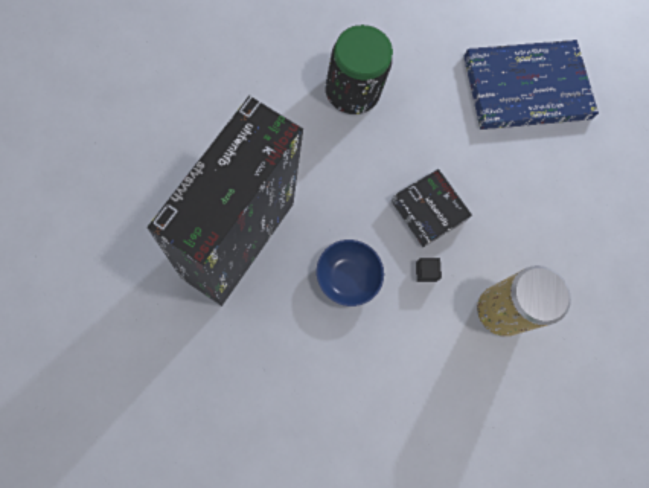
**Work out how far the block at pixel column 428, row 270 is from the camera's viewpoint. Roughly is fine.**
Around 778 millimetres.

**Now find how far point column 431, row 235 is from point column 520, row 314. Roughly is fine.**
Roughly 158 millimetres.

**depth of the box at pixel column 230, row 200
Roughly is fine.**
I'd say 558 millimetres.

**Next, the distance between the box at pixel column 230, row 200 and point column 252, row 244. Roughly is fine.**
roughly 150 millimetres

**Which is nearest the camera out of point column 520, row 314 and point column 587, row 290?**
That's point column 520, row 314.

